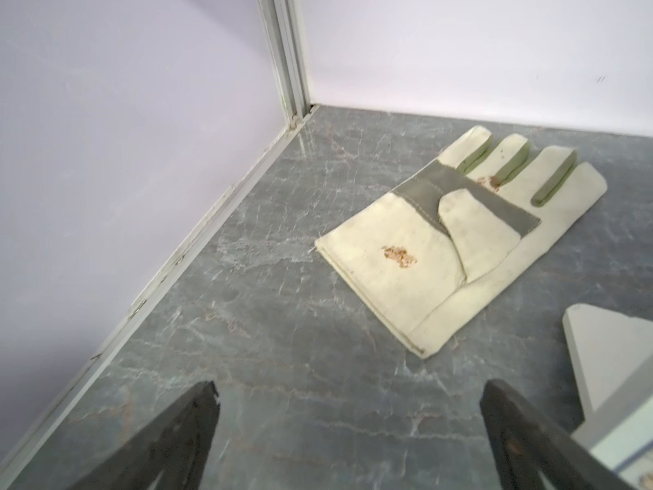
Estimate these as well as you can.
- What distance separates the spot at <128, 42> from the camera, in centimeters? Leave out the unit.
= 24.5
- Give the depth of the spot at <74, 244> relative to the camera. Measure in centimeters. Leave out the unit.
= 23.5
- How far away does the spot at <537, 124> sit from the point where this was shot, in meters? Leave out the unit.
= 0.332
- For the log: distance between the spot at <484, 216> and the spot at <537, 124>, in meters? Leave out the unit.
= 0.198
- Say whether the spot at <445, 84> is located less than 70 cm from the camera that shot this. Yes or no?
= Yes.
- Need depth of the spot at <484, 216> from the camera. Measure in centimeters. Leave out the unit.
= 24.0
